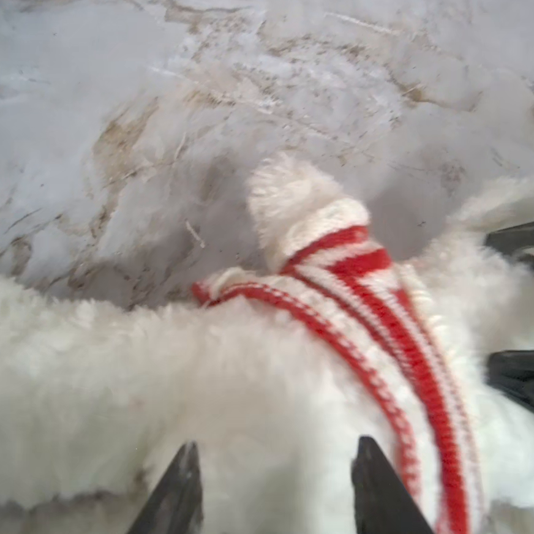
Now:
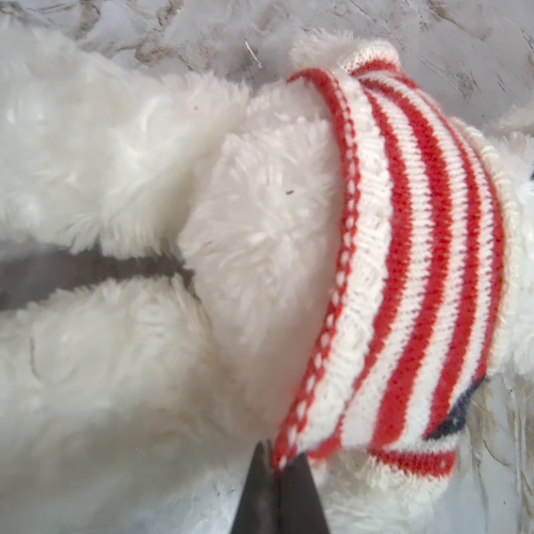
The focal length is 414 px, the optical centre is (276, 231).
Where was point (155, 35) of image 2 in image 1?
[88, 252]
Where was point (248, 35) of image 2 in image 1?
[189, 213]
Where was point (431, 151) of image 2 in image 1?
moved
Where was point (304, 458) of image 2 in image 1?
moved
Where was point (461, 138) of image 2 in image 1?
moved
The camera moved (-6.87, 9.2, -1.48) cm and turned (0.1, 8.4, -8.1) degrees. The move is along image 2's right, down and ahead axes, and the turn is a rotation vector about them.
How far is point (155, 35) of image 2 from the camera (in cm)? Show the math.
In image 1: (88, 252)
Lens distortion: small, but non-square pixels can throw off triangulation
Depth by eye: about 22.1 cm
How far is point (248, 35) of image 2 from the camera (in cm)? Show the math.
In image 1: (189, 213)
Lens distortion: small, but non-square pixels can throw off triangulation
Depth by eye: about 25.2 cm
